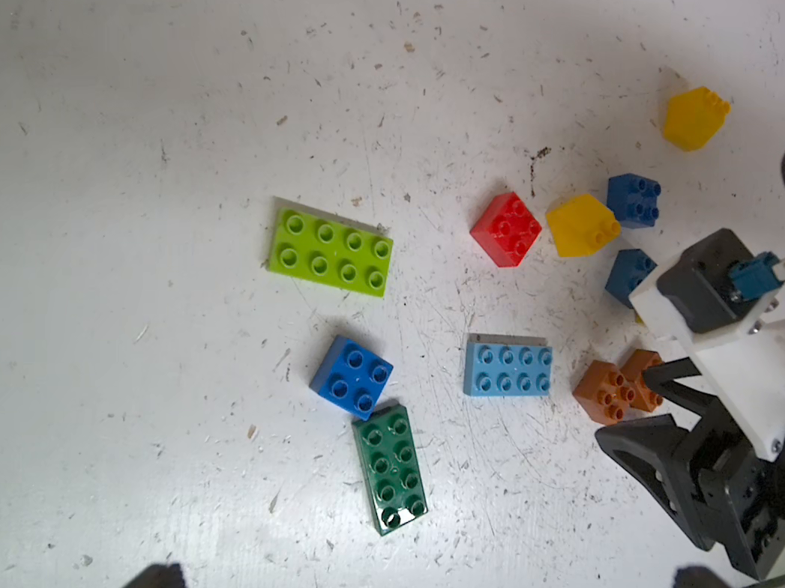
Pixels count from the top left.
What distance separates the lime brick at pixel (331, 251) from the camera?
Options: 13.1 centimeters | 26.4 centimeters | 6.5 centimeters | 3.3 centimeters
26.4 centimeters
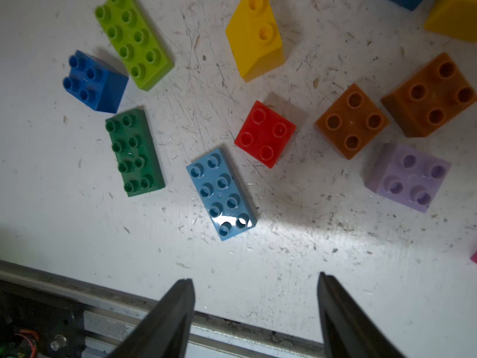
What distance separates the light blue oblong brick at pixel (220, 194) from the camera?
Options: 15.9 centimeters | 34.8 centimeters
15.9 centimeters
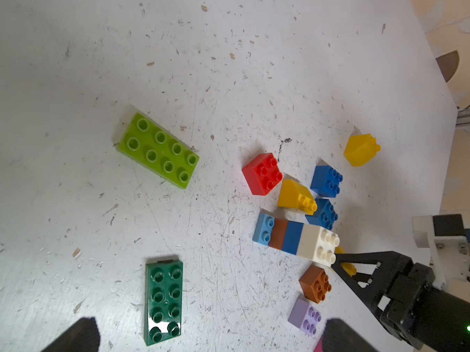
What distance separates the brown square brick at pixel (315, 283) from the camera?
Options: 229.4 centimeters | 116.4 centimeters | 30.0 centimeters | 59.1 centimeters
30.0 centimeters
